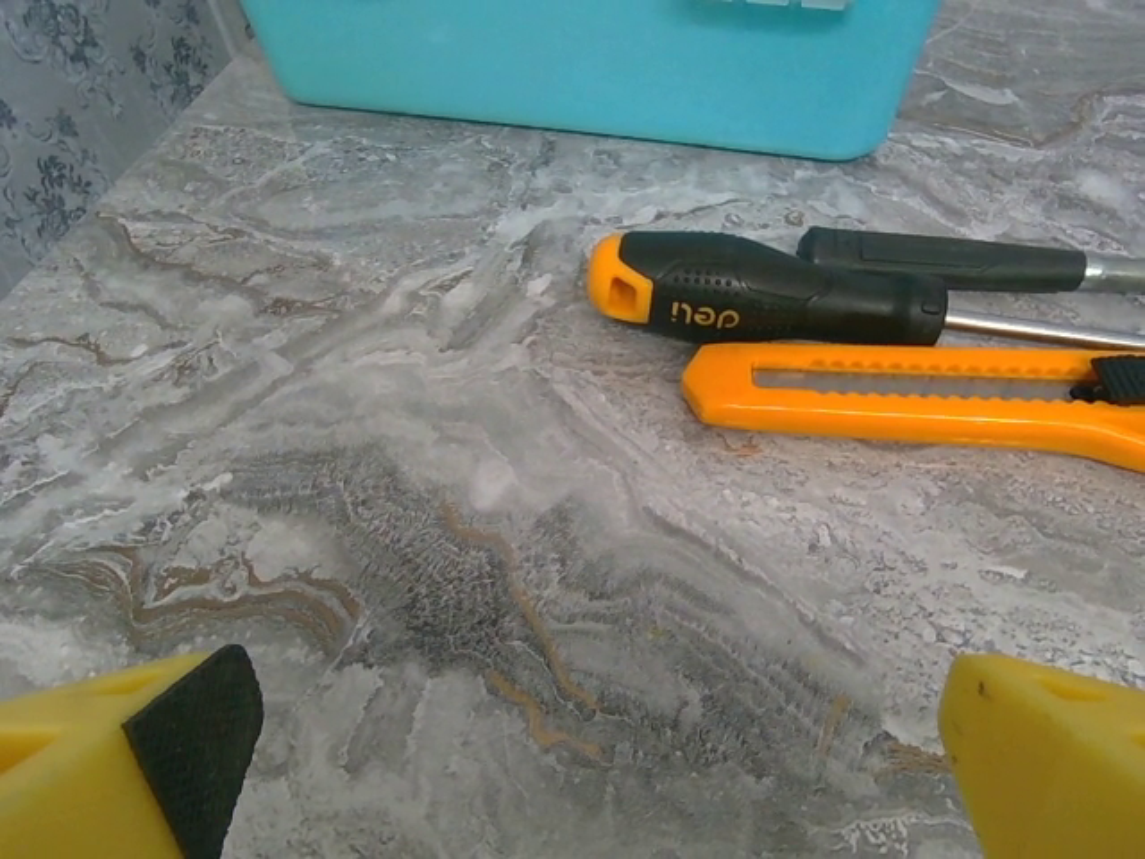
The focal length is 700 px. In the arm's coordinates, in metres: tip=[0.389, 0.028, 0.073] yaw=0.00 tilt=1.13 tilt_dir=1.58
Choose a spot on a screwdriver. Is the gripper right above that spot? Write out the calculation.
Screwdriver: pixel (770, 296)
Where the gripper would land: (597, 793)
Offset right in the picture ≈ 0.047 m
Offset up in the picture ≈ 0.117 m
Picture right, in the arm's axes = (cos(yaw), sin(yaw)) = (cos(0.00), sin(0.00)) = (1.000, 0.000)
Picture up, in the arm's axes = (-sin(yaw), cos(yaw)) = (0.000, 1.000)
Move = offset right × picture right + offset up × picture up = 0.047 × (1.000, 0.000) + 0.117 × (0.000, 1.000) = (0.047, 0.117) m
Goal = tip + move = (0.389, 0.028) + (0.047, 0.117) = (0.436, 0.145) m
Distance to move = √(0.047² + 0.117²) = 0.126 m
Lined up (within 0.02 m)? 0.126 ≥ 0.02, so no
